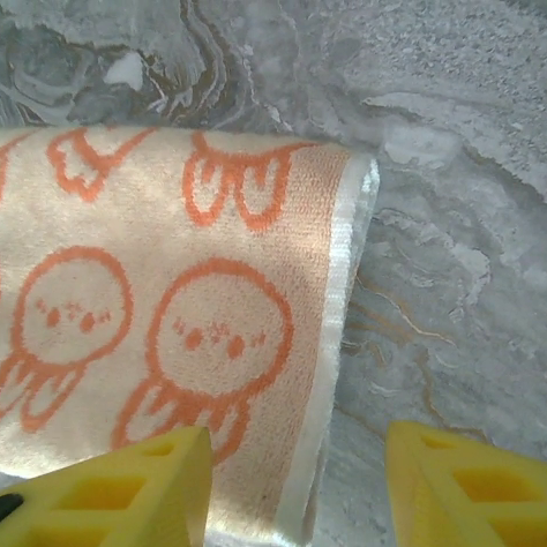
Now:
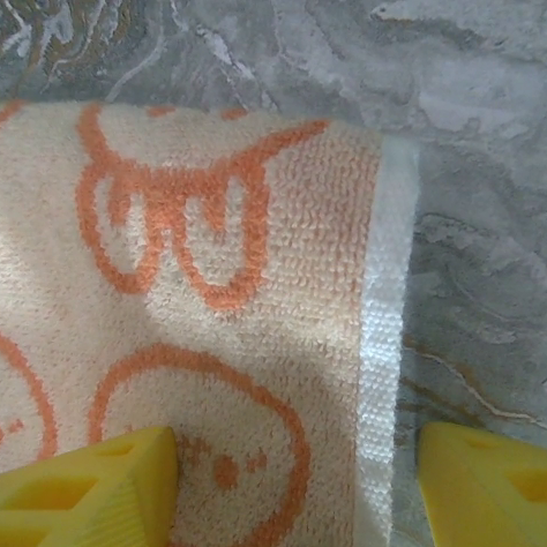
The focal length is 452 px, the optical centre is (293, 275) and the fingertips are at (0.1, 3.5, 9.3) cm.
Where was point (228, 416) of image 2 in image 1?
[246, 307]
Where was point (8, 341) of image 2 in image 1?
[115, 260]
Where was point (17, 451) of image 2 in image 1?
[100, 335]
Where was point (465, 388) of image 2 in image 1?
[400, 315]
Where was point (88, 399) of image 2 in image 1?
[157, 299]
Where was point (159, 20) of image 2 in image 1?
[243, 98]
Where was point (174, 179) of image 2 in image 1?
[241, 158]
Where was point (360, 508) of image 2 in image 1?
[319, 362]
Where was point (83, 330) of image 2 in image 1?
[166, 251]
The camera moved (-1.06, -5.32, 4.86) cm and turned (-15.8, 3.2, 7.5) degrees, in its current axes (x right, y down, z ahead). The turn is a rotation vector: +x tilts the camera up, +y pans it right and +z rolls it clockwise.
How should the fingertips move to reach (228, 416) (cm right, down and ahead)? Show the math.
In image 1: (246, 307)
Lens distortion: small
Without the rotation = (246, 307) rotated by (15.8, -3.2, -7.5) degrees = (216, 189)
Disparity in y = 189 − 416 = -227 px
Pixels from centre = 189 − 275 = -86 px
Depth = (focal length × move down − pixels from centre × move ahead) / disparity = (452 × (-5.32) − (-86) × 4.86) / (-227) = (-2404.64 − (-417.96)) / (-227) = -1986.68 / (-227) = 8.8 cm
Right of the camera = (x − centre x) × depth / focal length = (228 − 293) × 8.8 / 452 = -1.3 cm
Down from the camera = (y − centre y) × depth / focal length = (416 − 275) × 8.8 / 452 = 2.7 cm
Offset = (right, down, depth) − fingertips = (-1.3, 2.7, 8.8) − (0.1, 3.5, 9.3) = (-1.4, -0.8, -0.5) cm
Would the fingertips close on that exact spot? maybe
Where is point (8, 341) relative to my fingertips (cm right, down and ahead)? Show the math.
In image 1: (115, 260)
Lens distortion: small
Without the rotation = (115, 260) rotated by (15.8, -3.2, -7.5) degrees = (68, 157)
Disparity in y = 157 − 341 = -184 px
Pixels from centre = 157 − 275 = -118 px
Depth = (focal length × move down − pixels from centre × move ahead) / disparity = (452 × (-5.32) − (-118) × 4.86) / (-184) = (-2404.64 − (-573.48)) / (-184) = -1831.16 / (-184) = 10.0 cm
Right of the camera = (x − centre x) × depth / focal length = (8 − 293) × 10.0 / 452 = -6.3 cm
Down from the camera = (y − centre y) × depth / focal length = (341 − 275) × 10.0 / 452 = 1.5 cm
Offset = (right, down, depth) − fingertips = (-6.3, 1.5, 10.0) − (0.1, 3.5, 9.3) = (-6.4, -2.0, 0.7) cm
Would the fingertips close on that exact spot? no
